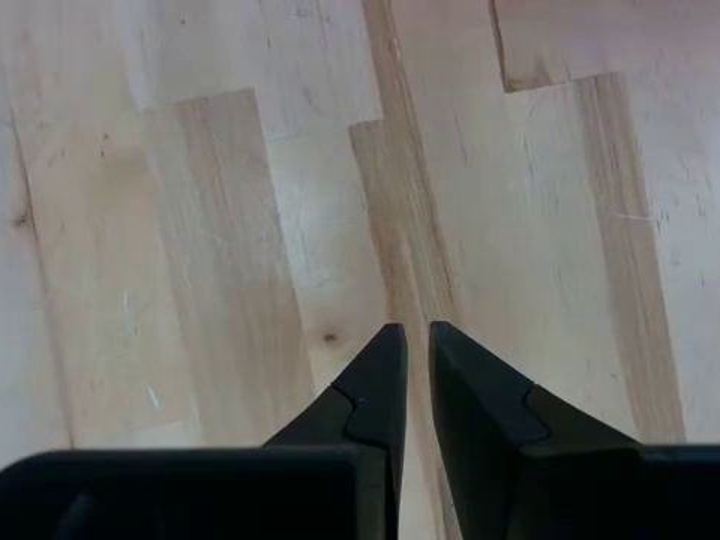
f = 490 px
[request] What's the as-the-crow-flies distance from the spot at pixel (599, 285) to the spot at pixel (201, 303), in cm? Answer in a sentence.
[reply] The 3D distance between the spot at pixel (599, 285) and the spot at pixel (201, 303) comes to 14.4 cm.
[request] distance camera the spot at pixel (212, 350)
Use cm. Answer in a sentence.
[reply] Measured from the camera, the spot at pixel (212, 350) is 18.1 cm away.
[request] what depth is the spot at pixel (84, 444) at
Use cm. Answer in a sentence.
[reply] Relative to the camera, the spot at pixel (84, 444) sits at a depth of 18.5 cm.
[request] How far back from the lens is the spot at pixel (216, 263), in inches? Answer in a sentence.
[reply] The estimated depth of the spot at pixel (216, 263) from the camera is 7.1 in.
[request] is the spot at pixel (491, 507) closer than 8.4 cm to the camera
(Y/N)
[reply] Y
